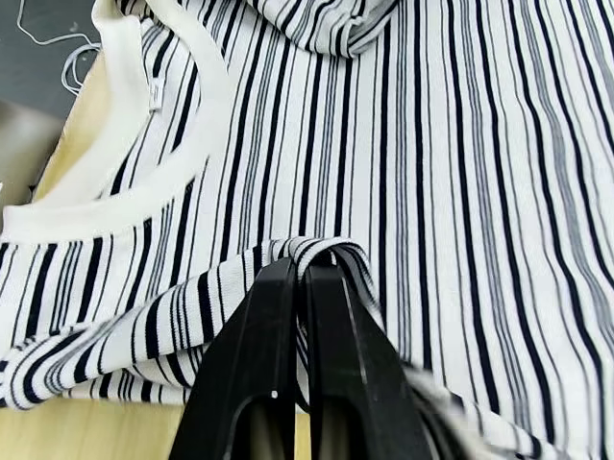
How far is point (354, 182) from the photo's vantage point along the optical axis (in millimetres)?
141

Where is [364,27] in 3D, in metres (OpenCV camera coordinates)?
(0.032, -0.113, 0.170)

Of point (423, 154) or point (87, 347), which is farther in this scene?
point (423, 154)

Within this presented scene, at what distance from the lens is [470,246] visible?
0.410 feet

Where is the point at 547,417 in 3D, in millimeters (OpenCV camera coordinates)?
(82, 64, 95)

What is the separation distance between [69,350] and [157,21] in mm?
188

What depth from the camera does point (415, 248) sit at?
0.411ft

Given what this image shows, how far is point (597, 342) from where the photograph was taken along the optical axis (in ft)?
0.338

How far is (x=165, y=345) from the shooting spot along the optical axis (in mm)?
103

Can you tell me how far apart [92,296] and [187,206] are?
0.179 ft

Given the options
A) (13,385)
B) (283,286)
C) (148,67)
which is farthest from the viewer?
(148,67)

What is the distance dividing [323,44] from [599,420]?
205 mm

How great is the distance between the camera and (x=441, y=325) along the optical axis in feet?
0.367

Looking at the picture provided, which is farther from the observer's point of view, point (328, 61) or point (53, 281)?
point (328, 61)

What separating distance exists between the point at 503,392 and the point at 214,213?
0.442 feet

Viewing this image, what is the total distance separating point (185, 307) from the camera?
0.110 metres

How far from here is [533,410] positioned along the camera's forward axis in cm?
9.6

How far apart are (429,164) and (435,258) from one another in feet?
0.158

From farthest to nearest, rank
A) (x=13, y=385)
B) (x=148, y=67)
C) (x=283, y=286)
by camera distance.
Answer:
1. (x=148, y=67)
2. (x=13, y=385)
3. (x=283, y=286)

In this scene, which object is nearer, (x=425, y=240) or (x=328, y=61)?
(x=425, y=240)

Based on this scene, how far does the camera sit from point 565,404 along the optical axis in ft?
0.313

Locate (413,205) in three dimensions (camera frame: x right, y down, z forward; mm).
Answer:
(49, -11, 134)

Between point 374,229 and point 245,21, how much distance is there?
151mm
